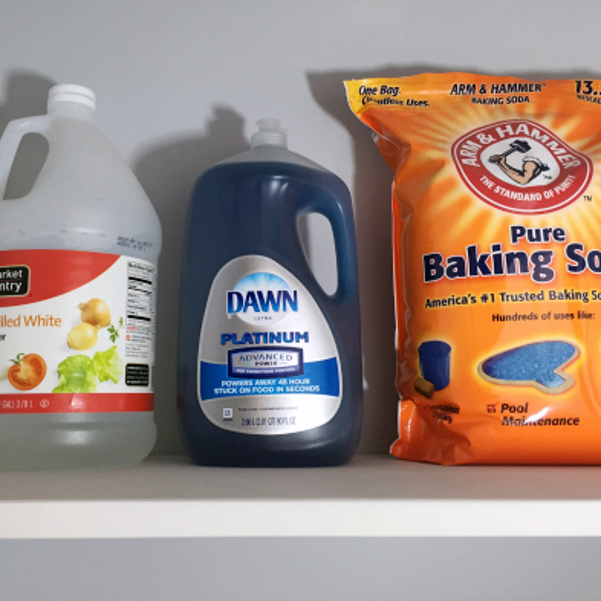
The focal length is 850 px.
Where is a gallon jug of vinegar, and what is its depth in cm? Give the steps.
Pixel: (57, 306)
Opposite edges: (45, 468), (75, 86)
Span in pixels = √((75 - 45)² + (468 - 86)²) = 383 px
Actual span ≈ 29.6 cm
Distance from the camera = focal length · actual span / span in pixels = 850 · 29.6 / 383 = 65.7 cm
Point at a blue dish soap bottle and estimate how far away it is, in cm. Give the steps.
Pixel: (266, 315)
Opposite edges: (263, 120), (272, 465)
Span in pixels = √((272 - 263)² + (465 - 120)²) = 345 px
Actual span ≈ 28.0 cm
Distance from the camera = focal length · actual span / span in pixels = 850 · 28.0 / 345 = 69.0 cm
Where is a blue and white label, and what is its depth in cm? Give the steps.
Pixel: (266, 352)
Opposite edges: (242, 257), (285, 433)
Span in pixels = √((285 - 242)² + (433 - 257)²) = 181 px
Actual span ≈ 14.4 cm
Distance from the camera = focal length · actual span / span in pixels = 850 · 14.4 / 181 = 67.6 cm
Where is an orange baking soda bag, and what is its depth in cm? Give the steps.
Pixel: (511, 269)
Opposite edges: (480, 77), (539, 462)
Span in pixels = √((539 - 480)² + (462 - 77)²) = 389 px
Actual span ≈ 33.0 cm
Distance from the camera = focal length · actual span / span in pixels = 850 · 33.0 / 389 = 72.1 cm
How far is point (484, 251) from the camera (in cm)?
71.4
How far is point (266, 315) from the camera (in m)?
0.674
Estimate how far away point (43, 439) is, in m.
0.646
